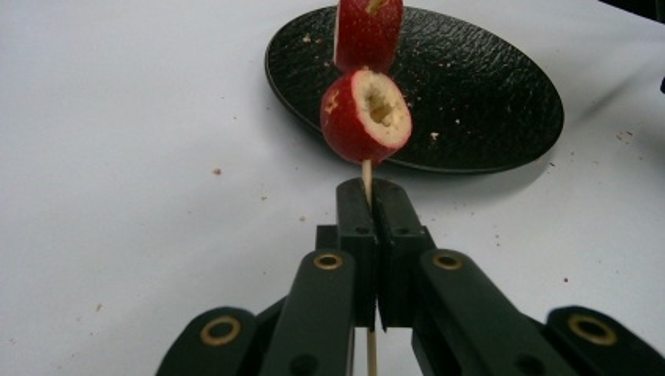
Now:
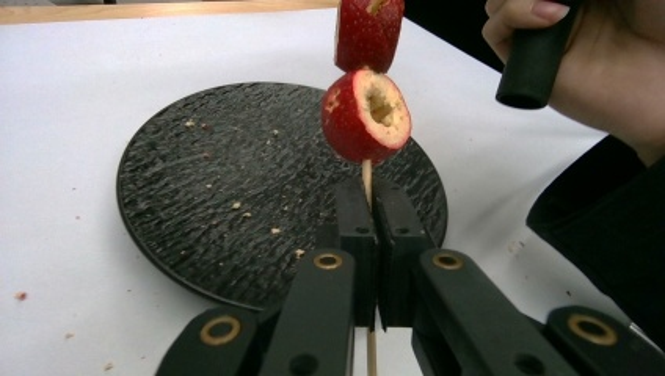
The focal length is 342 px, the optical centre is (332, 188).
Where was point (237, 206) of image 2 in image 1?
hidden
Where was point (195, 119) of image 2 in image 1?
[309, 36]
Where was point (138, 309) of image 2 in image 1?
[308, 181]
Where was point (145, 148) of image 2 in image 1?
[279, 57]
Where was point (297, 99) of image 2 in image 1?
hidden
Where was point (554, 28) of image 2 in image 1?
out of view
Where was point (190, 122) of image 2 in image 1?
[306, 39]
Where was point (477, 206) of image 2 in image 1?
[578, 103]
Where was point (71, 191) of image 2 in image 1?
[221, 100]
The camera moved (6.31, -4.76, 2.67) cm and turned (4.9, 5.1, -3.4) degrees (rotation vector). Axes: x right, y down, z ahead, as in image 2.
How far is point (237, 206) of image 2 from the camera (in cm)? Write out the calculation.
Same point in image 1: hidden, so can't triangulate
Estimated depth ≈ 20.8 cm
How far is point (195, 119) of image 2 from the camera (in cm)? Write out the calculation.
Same point in image 1: (309, 36)
Lens distortion: small
Without the rotation = (309, 36) rotated by (-4.9, -5.1, 3.4) degrees = (287, 67)
Parallax in x = 287 - 195 = 92 px
Pixels from centre = 287 - 332 = -45 px
Depth = (focal length · move right - pixels from centre · move ahead) / parallax = (342 · 6.31 - (-45) · 2.67) / 92 = (2158.02 - (-120.15)) / 92 = 2278.17 / 92 = 24.8 cm
